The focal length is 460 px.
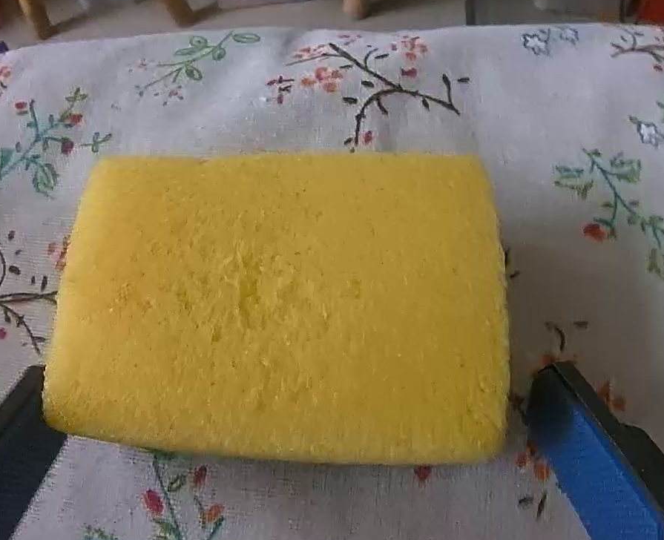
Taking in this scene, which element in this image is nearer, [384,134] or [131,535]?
[131,535]

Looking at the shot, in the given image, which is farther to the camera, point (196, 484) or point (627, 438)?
point (196, 484)

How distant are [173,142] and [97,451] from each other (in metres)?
0.10

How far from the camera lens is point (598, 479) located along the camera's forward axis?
7.8cm

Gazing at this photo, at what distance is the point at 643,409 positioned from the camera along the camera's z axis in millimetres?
118

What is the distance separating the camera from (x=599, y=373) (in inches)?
4.85

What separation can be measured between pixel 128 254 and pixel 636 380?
13.2 cm

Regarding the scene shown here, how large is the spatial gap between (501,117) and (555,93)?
0.091ft

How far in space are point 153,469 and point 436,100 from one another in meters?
0.14

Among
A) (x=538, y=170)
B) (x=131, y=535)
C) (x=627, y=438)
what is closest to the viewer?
(x=627, y=438)

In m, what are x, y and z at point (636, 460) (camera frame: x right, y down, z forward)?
(0.053, 0.034, 0.072)

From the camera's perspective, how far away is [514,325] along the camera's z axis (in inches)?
5.15

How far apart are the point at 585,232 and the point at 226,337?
114 millimetres

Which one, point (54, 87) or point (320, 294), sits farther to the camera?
point (54, 87)

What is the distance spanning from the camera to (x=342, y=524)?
111 mm

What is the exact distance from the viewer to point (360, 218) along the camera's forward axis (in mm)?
92

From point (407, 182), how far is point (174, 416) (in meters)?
0.06

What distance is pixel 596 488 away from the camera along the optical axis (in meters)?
0.08

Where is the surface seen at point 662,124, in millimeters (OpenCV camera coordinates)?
(129, -51, 160)

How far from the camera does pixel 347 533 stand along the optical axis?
110mm

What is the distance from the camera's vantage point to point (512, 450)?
0.382ft

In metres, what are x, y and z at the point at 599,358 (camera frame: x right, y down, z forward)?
(0.074, 0.026, 0.125)

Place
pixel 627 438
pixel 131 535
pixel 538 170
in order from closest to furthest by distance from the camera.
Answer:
pixel 627 438 → pixel 131 535 → pixel 538 170
